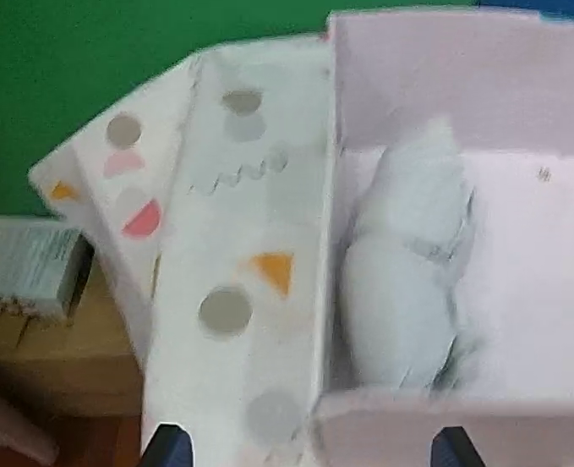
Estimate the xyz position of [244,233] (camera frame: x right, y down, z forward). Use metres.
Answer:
(-0.027, 0.000, 0.335)

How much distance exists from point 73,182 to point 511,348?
0.395 meters

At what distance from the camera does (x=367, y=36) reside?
1.008 feet

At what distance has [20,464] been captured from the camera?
714 millimetres

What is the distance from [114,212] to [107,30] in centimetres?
20.0

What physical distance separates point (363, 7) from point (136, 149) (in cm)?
25.9

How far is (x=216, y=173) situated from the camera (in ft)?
1.199

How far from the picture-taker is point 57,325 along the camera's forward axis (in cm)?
59.1

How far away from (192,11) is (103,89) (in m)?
0.136

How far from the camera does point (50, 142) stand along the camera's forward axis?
0.584 m

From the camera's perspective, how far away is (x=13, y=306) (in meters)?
0.592

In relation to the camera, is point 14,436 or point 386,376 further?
point 14,436

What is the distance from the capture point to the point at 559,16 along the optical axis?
1.529 feet

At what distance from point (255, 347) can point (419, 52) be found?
209 mm

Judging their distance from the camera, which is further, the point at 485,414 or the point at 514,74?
the point at 514,74

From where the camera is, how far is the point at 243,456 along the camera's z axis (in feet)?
0.825

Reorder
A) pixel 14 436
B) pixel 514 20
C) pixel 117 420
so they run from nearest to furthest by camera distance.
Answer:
pixel 514 20 → pixel 14 436 → pixel 117 420

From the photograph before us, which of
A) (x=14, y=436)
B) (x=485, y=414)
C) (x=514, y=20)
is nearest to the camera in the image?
(x=485, y=414)

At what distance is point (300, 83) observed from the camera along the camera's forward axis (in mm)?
420

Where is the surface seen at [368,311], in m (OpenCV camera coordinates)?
(0.040, 0.038, 0.250)

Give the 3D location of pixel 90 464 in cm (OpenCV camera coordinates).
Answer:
(-30.8, 34.7, 70.4)

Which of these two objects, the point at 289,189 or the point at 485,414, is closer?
the point at 485,414

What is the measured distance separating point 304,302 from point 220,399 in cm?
7.5
